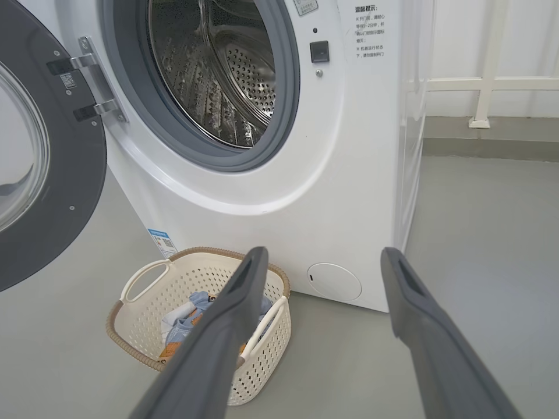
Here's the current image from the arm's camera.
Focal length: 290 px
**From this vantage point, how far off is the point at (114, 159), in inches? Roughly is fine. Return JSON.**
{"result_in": 24}

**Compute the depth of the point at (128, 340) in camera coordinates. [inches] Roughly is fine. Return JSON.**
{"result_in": 19}

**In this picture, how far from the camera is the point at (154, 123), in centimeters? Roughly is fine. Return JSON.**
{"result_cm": 51}

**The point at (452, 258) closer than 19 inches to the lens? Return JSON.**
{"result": false}

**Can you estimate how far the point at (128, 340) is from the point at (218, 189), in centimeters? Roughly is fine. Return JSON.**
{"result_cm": 29}

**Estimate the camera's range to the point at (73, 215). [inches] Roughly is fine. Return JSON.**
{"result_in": 20}

